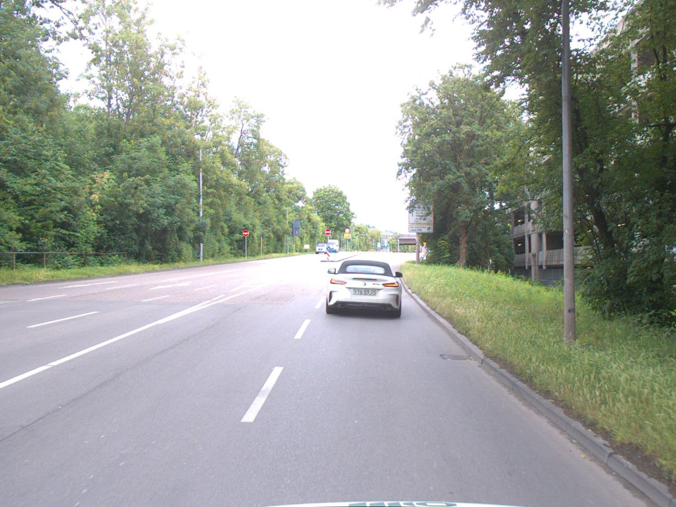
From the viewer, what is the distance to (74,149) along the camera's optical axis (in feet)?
121

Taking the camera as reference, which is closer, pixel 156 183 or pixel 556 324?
pixel 556 324

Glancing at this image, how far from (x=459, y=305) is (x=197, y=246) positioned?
3792 cm

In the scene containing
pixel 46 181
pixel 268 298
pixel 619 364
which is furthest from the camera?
pixel 46 181

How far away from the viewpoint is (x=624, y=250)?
600 inches

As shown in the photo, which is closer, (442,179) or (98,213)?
(98,213)

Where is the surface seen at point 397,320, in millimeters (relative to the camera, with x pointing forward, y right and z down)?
(15851, 1390, 1495)

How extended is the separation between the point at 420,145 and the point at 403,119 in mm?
7718

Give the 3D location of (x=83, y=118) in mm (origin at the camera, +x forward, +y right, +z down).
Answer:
(44286, -16244, -8208)

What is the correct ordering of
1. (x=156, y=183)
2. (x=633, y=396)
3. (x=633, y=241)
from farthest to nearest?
(x=156, y=183), (x=633, y=241), (x=633, y=396)

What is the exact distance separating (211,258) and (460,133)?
77.3 ft

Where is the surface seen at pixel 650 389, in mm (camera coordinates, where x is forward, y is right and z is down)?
(5875, 2739, 1139)

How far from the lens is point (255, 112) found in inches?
2957

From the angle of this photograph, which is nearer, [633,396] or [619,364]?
[633,396]

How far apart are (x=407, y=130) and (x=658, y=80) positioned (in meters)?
41.1

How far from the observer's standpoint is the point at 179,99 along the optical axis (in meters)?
51.9

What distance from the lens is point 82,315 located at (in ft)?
49.5

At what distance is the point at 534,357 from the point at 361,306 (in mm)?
7446

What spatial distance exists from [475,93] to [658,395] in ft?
31.0

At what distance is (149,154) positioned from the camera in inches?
1658

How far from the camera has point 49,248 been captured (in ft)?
101

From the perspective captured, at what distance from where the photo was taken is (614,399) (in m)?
5.79

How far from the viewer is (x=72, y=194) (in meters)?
34.4
